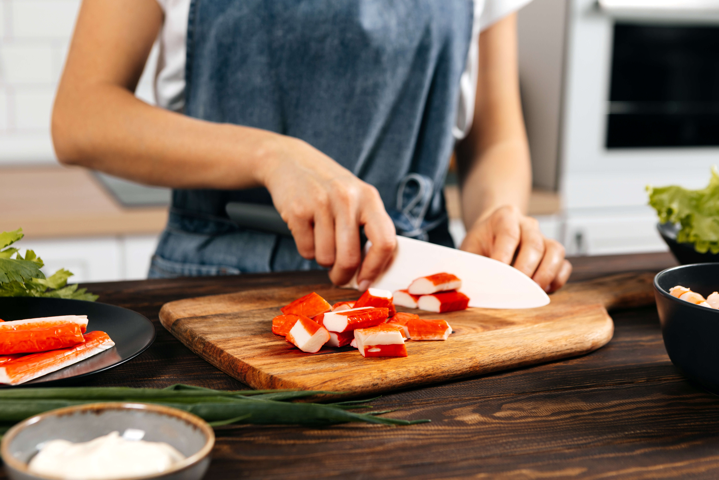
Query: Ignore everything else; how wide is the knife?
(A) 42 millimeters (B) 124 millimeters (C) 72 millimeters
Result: (A) 42 millimeters
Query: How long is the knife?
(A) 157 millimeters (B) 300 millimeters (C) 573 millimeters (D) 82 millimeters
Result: (B) 300 millimeters
